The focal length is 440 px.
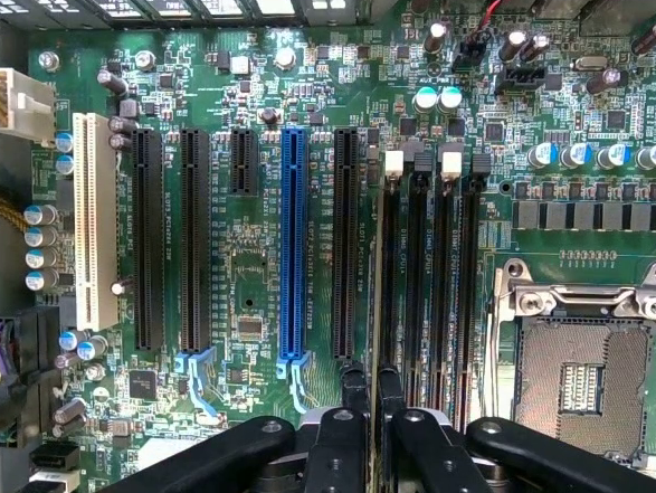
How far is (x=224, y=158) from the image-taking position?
0.182 metres

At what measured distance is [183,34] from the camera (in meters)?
0.181

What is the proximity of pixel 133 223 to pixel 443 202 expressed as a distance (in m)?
0.124

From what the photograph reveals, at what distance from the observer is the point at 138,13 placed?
0.566ft

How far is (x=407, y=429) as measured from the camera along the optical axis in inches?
4.03

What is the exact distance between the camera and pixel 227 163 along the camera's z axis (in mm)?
182

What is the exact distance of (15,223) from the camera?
0.604ft

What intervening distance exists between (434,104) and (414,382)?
10.9 centimetres

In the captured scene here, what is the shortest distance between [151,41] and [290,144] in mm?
74

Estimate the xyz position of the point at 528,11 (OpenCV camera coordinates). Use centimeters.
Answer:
(7.6, -9.0, 16.7)

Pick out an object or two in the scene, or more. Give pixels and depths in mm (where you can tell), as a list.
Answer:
- ram [376, 296]
- empty processor socket [586, 375]: 170 mm
- green motherboard [245, 275]: 183 mm

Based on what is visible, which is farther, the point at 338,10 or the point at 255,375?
the point at 255,375

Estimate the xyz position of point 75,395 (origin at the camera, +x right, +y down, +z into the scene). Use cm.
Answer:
(-11.1, 6.6, 19.2)

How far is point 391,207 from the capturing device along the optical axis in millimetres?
173

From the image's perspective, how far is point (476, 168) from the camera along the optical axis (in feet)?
0.507

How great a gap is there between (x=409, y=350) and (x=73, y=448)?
0.153m

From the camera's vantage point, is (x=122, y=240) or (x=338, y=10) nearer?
(x=338, y=10)
